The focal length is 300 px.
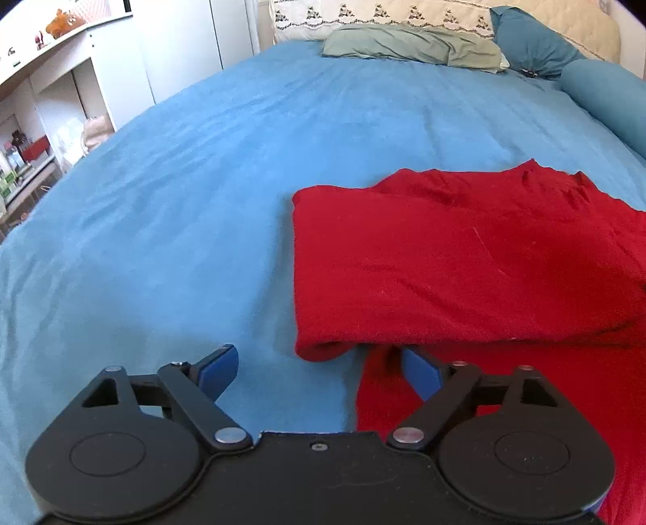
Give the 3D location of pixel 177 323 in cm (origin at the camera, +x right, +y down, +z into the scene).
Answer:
(-8.7, 2.6, 16.7)

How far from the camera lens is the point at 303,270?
0.556ft

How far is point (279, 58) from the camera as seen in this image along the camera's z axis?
74.4cm

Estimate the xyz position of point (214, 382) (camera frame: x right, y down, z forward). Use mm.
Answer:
(-43, 42, 112)

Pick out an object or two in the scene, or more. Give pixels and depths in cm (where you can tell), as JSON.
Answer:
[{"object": "teal pillow", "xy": [533, 40]}, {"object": "teal bolster", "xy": [606, 101]}, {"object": "blue bedspread", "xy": [181, 193], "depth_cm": 26.1}, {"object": "green pillow", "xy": [412, 45], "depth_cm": 71.6}, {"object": "red knitted garment", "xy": [464, 258], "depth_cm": 16.8}]

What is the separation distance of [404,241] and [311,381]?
0.098 meters

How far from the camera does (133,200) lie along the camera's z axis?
0.856 feet

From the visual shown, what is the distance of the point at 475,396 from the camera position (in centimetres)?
8.4

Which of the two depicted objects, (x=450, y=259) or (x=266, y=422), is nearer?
(x=266, y=422)

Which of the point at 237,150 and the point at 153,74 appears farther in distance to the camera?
the point at 153,74

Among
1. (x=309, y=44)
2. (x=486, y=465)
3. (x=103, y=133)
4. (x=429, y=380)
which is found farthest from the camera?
(x=309, y=44)

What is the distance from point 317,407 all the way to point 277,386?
0.023 metres

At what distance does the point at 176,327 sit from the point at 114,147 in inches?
15.69

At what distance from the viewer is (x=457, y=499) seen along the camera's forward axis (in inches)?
1.57

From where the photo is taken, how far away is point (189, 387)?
0.080 m

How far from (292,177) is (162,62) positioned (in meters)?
0.860

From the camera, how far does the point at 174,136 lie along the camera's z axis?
36.6 cm

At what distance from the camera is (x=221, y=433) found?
0.197 ft
